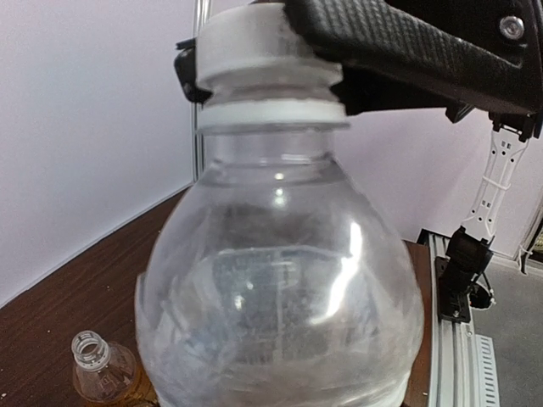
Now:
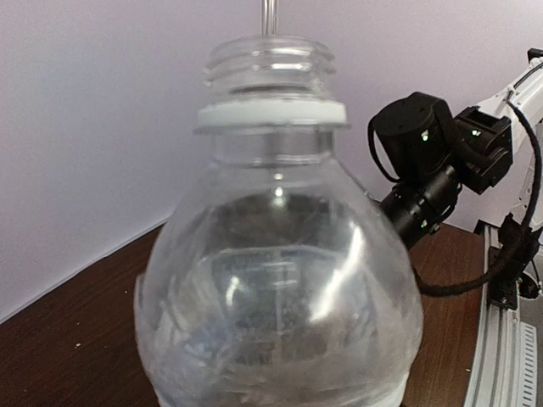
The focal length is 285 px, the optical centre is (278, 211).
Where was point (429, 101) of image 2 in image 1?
moved
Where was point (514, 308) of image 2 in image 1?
[467, 321]
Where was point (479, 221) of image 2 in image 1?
[423, 231]
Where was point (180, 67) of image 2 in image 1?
[102, 75]
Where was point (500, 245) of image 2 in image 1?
[447, 256]
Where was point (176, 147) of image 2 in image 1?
[98, 164]
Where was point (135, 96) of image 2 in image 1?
[52, 108]
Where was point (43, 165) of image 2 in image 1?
out of view
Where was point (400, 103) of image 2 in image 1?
moved
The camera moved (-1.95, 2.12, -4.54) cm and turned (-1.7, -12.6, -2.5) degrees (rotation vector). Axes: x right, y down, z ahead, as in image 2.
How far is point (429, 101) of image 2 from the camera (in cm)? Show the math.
In image 1: it moved, so can't triangulate
Estimated depth ≈ 21.8 cm
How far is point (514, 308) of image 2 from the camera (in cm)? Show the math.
In image 1: (467, 321)
Lens distortion: too large to triangulate
Estimated depth ≈ 39.3 cm
